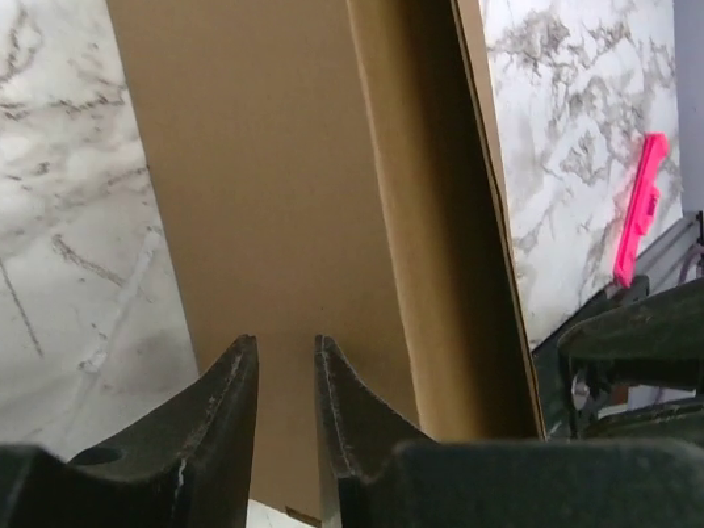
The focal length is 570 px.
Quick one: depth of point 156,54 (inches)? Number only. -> 6.4
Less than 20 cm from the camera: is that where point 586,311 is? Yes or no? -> No.
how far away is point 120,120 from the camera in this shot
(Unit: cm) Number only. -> 17.4
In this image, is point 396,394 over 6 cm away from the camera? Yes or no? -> Yes.
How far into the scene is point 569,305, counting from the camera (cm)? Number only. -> 44.7
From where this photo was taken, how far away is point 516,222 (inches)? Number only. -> 14.9
